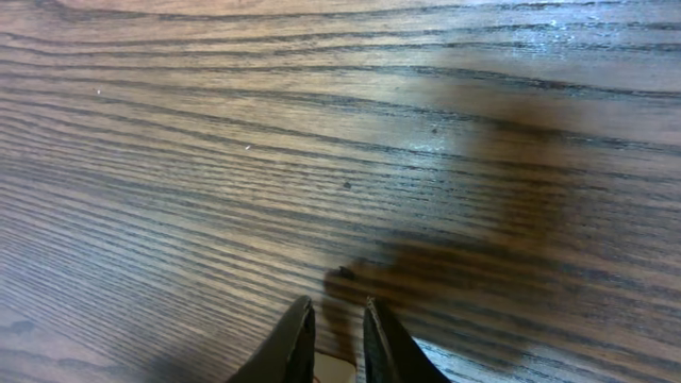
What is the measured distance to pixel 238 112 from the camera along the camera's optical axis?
106 mm

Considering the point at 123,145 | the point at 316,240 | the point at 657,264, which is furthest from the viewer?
the point at 123,145

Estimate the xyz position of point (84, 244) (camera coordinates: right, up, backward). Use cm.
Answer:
(-11.3, -2.4, -15.2)

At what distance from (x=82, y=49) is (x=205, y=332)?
117 mm

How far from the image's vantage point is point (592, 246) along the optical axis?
2.99 inches

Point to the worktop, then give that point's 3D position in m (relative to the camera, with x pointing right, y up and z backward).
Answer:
(426,128), at (0.022, 0.015, -0.085)

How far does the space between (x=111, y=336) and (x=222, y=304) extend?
76 mm

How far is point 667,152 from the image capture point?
6.8cm

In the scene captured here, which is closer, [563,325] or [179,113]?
[563,325]

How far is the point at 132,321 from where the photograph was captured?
150 mm

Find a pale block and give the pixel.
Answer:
[337,371]

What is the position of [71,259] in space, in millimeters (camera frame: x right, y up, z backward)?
(-124, -32, -159)

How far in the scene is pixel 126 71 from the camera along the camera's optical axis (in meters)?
0.122

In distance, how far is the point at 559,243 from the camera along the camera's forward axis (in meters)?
0.078

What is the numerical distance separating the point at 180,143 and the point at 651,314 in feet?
0.448

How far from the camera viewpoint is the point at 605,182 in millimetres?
73

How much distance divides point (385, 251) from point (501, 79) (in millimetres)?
52

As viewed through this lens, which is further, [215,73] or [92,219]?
[92,219]

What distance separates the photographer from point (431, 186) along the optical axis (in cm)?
8.7
